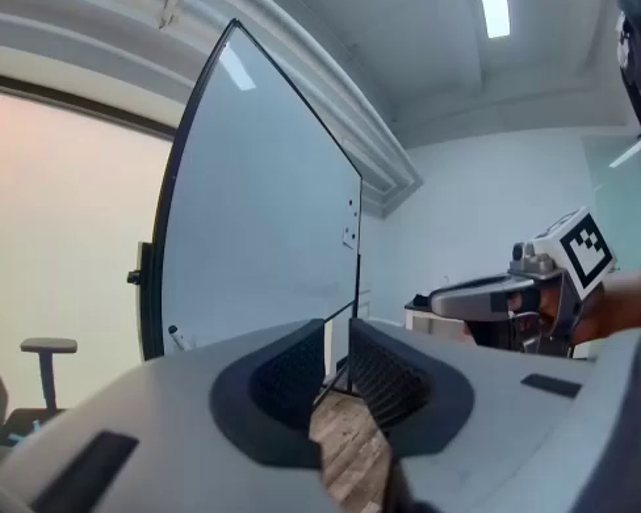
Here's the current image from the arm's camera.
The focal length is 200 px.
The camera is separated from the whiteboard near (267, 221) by 0.53 m.
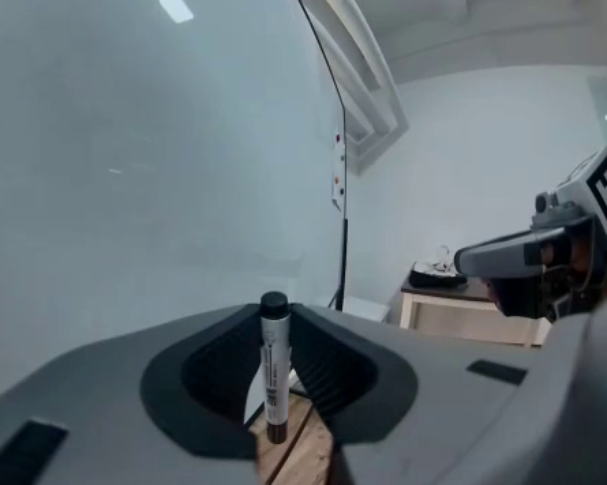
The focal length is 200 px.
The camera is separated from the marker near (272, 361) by 0.11 m.
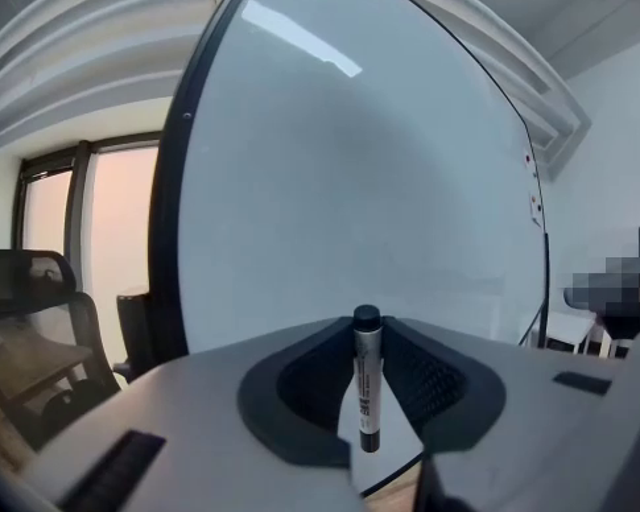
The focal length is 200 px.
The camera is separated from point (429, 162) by 0.20 m.
